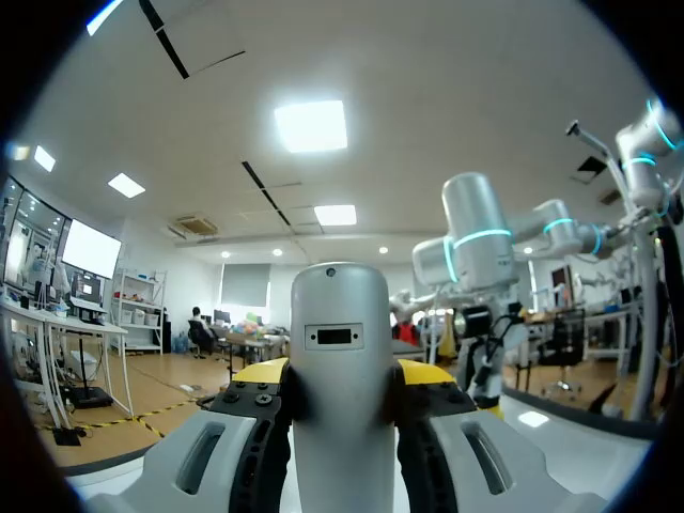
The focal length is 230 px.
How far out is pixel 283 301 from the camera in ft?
16.299

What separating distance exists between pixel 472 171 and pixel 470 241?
2.697m

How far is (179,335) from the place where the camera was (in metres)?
3.915

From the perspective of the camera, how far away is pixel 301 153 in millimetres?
2191

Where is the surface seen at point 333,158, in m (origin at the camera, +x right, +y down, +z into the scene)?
(-0.147, -1.164, 2.304)

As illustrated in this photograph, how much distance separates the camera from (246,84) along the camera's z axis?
1.265 meters

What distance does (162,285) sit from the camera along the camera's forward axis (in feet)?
11.872

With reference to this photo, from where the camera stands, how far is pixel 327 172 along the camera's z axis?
253.3 cm

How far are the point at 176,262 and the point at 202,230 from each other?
1314 mm

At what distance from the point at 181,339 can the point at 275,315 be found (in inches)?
94.79

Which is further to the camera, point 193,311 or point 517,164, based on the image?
point 193,311

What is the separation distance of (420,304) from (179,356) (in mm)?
4578

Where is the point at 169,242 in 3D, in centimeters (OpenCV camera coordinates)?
(-405.0, -50.8, 397.7)

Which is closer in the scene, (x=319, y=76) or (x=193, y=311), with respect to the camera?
(x=319, y=76)

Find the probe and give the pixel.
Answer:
[342, 363]

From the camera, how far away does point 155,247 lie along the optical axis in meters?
3.587

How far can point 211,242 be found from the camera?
4291 millimetres

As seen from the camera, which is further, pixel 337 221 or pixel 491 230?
pixel 337 221
